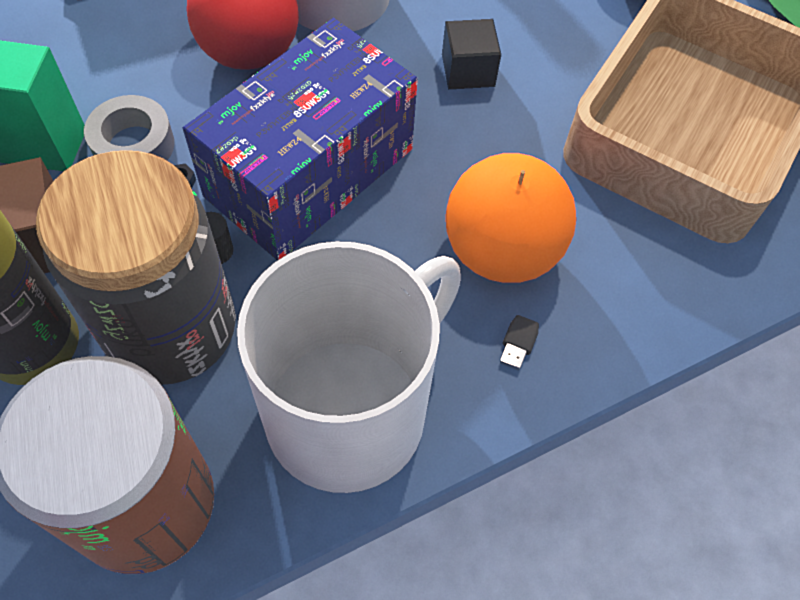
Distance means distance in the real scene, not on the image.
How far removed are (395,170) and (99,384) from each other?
261mm

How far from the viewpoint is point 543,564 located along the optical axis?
1037mm

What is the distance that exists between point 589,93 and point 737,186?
0.118 m

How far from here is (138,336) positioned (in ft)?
1.336

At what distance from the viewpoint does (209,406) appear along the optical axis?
46.3 centimetres

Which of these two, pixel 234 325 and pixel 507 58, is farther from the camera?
pixel 507 58

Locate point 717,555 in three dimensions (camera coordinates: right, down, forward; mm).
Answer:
(403, 325, 1050)

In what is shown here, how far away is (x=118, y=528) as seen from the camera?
13.41 inches

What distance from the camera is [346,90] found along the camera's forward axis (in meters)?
0.485

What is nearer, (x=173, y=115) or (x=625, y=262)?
(x=625, y=262)

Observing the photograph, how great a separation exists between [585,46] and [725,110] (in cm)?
10.9

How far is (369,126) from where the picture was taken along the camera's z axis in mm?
486

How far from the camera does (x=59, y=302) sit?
452 millimetres

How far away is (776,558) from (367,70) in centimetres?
88.1

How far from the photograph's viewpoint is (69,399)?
346 millimetres

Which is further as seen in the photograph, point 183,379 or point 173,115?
point 173,115

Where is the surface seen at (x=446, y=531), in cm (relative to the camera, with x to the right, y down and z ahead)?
(5.9, 29.5, 105.3)

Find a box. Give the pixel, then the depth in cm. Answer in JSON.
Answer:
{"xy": [303, 136], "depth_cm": 46.8}

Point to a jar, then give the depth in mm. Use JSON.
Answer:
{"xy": [138, 263], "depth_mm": 365}
